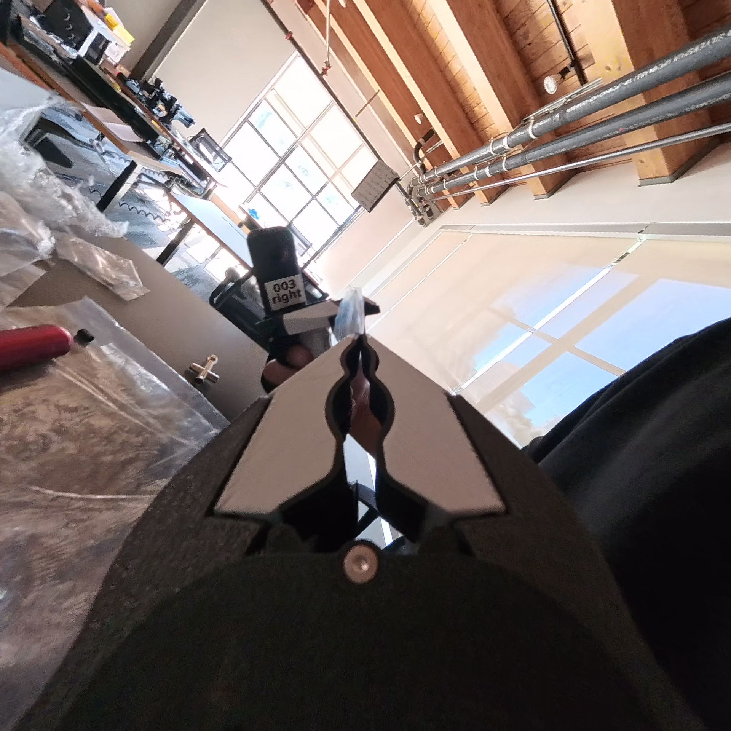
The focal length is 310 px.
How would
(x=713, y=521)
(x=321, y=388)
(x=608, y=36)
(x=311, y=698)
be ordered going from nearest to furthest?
(x=311, y=698) < (x=321, y=388) < (x=713, y=521) < (x=608, y=36)

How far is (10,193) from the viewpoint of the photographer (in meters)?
0.24

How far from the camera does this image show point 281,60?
472.7 centimetres

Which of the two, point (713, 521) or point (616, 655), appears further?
point (713, 521)

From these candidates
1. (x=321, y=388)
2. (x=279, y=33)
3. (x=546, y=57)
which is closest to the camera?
(x=321, y=388)

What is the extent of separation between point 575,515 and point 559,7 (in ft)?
11.57

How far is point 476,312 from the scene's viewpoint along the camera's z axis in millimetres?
2847

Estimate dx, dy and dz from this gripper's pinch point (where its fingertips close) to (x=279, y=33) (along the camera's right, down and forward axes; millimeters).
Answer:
(-1289, -4950, 4431)

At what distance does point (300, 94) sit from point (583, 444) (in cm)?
662.8

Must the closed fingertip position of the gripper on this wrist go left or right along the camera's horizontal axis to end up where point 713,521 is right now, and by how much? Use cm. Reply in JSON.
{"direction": "right", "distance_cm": 18.1}

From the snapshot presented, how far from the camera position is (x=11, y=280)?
0.651 feet

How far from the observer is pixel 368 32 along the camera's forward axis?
4076 mm

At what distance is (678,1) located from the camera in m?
1.66

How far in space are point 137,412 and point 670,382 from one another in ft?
1.29

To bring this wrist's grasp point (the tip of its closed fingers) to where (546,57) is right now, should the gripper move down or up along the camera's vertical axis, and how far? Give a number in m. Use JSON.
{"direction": "up", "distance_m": 2.466}

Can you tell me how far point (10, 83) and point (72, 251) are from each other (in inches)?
4.49

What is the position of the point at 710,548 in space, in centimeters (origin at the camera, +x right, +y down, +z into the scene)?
(17.3, 9.2, 15.4)

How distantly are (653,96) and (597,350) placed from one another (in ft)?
5.13

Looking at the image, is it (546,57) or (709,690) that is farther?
(546,57)

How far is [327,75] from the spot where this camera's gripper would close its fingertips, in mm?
6509

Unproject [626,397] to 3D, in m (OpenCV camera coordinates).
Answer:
(0.217, 0.027, 0.254)

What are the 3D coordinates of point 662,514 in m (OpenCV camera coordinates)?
(0.169, 0.085, 0.175)

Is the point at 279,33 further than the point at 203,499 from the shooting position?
Yes

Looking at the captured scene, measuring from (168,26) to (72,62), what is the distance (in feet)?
13.35

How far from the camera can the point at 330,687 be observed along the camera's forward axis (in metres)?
0.04

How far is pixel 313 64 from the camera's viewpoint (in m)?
4.64

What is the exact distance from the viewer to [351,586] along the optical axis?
0.05 m
